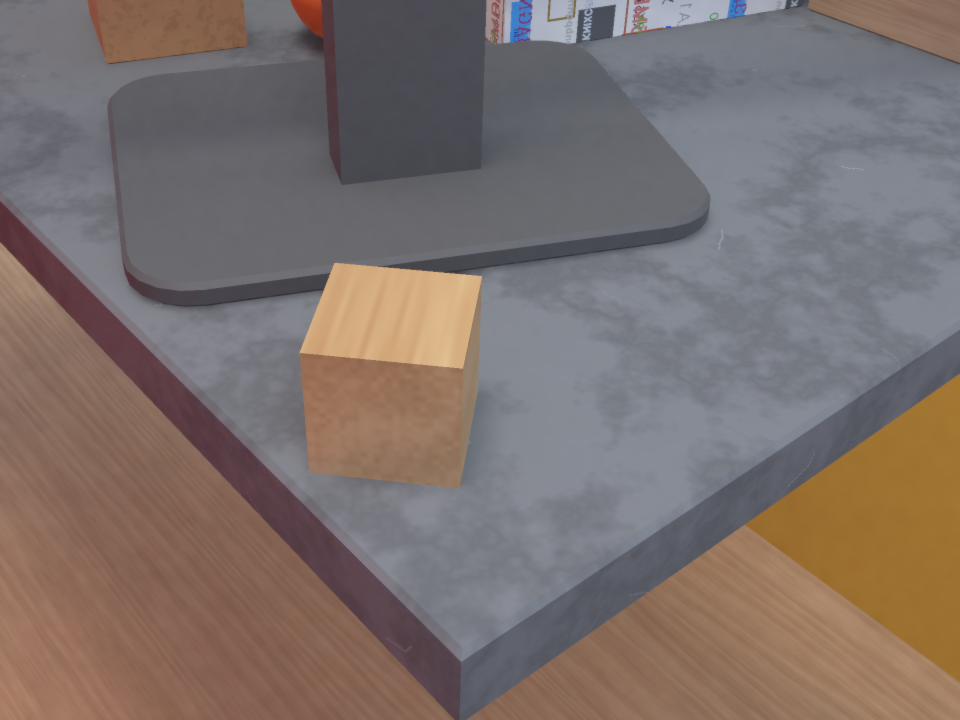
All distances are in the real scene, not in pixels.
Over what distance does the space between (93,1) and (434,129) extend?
0.205 meters

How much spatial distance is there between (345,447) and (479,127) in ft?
0.552

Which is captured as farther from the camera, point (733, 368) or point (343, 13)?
point (343, 13)

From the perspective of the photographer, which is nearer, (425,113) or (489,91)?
(425,113)

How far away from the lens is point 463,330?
323 millimetres

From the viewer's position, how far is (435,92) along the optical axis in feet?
1.433

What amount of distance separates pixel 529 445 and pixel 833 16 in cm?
37.5

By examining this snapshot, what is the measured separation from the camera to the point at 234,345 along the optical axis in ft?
1.265

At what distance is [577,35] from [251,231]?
235 millimetres

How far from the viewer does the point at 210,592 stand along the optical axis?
4.452 ft

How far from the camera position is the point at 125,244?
0.413 meters

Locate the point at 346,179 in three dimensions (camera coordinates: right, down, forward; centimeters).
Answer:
(-5.0, -6.8, 44.8)

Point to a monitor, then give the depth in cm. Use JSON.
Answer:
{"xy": [388, 160], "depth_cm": 44.8}

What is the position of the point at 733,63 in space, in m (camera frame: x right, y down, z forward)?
(0.122, -0.143, 0.571)

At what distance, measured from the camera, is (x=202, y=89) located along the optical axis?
1.672 feet

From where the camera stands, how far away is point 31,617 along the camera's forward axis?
4.335 feet

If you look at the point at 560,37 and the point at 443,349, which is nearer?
the point at 443,349

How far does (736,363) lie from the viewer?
0.386 metres
